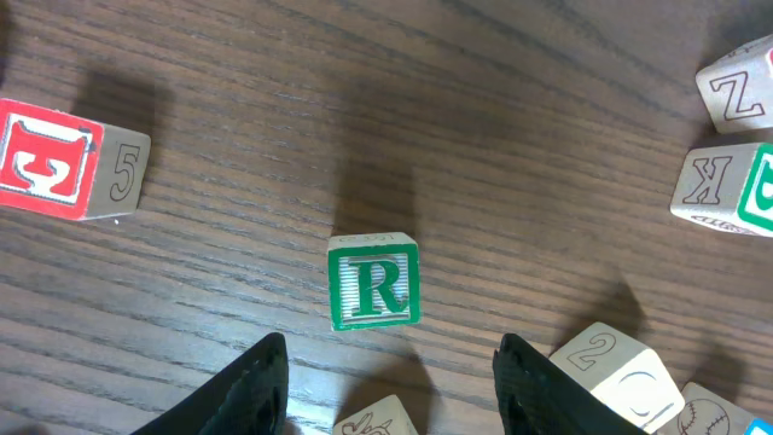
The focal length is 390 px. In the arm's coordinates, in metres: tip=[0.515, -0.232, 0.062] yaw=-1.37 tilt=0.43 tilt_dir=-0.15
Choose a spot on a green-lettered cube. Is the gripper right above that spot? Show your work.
Green-lettered cube: pixel (722, 193)
Going straight down, the gripper lands at: (370, 315)
Error right in the image ~ 0.137 m
Error up in the image ~ 0.042 m
Image right, in the arm's axes = (cos(yaw), sin(yaw)) = (cos(-1.37), sin(-1.37)) = (0.199, -0.980)
Image up, in the arm's axes = (-sin(yaw), cos(yaw)) = (0.980, 0.199)
Move = error right * image right + error up * image up = 0.137 * (0.199, -0.980) + 0.042 * (0.980, 0.199) = (0.068, -0.126) m
New position = tip + move = (0.515, -0.232) + (0.068, -0.126) = (0.583, -0.358) m
Distance to move = sqrt(0.068**2 + (-0.126)**2) = 0.143 m
Lined up (within 0.02 m)? 0.143 >= 0.02, so no
